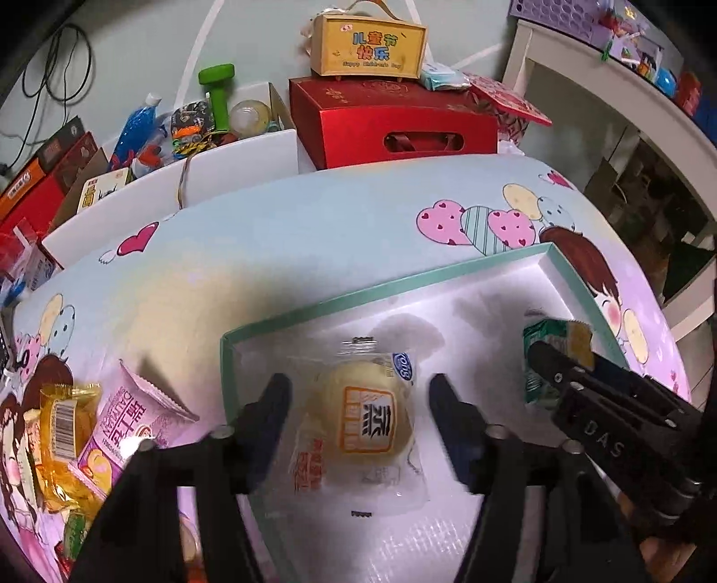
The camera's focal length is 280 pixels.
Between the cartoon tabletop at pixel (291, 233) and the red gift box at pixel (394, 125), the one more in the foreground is the cartoon tabletop.
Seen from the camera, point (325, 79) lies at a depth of 39 cm.
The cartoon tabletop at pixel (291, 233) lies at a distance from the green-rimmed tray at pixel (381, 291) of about 11 cm.
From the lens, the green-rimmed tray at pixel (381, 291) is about 18 cm away.
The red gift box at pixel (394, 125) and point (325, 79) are 21 cm apart.
